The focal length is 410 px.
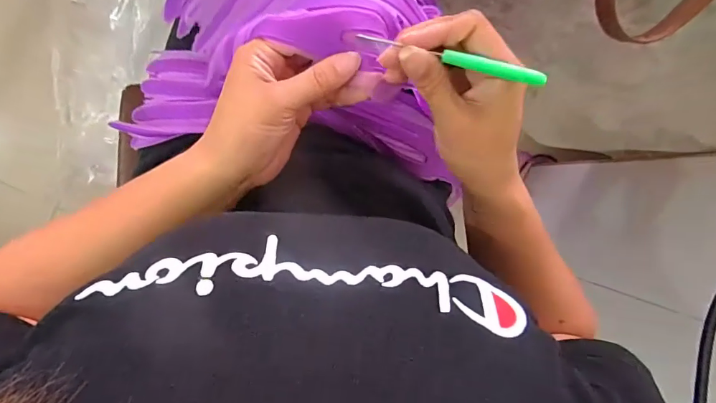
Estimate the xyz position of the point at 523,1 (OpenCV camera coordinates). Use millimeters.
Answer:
(205, -247, 506)

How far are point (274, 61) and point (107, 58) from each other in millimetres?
695

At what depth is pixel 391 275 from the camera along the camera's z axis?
0.732 ft

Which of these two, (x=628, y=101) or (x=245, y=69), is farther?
(x=628, y=101)

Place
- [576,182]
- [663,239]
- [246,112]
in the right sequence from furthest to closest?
[576,182] > [663,239] > [246,112]

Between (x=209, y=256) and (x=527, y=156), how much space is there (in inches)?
43.90

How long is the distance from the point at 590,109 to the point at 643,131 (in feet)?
0.289

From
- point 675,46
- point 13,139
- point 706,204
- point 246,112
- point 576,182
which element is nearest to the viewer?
point 246,112

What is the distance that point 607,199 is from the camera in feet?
2.689

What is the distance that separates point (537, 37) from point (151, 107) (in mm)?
491

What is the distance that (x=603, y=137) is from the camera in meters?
0.713

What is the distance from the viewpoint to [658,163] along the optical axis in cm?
70.2

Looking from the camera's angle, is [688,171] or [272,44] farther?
[688,171]

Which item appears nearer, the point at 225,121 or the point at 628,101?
the point at 225,121

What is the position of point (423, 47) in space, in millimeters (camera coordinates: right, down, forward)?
(40, -93, 248)

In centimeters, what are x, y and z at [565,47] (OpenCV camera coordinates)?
(27.7, -20.5, 54.5)

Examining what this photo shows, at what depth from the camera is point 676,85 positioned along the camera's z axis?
0.526 m

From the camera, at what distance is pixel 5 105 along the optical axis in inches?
55.20

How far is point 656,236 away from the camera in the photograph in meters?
0.683

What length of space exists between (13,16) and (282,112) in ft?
5.298

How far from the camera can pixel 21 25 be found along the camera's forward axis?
1.349 m

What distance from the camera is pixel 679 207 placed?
0.640 meters

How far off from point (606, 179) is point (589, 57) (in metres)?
0.375
